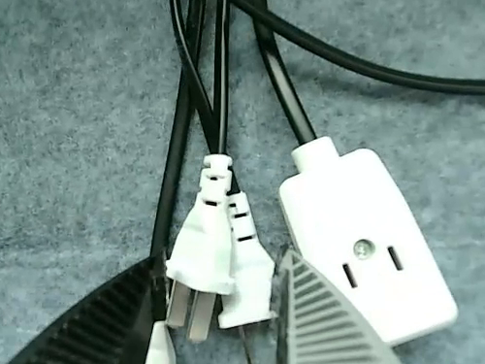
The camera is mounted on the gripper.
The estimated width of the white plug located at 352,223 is 1 inch.
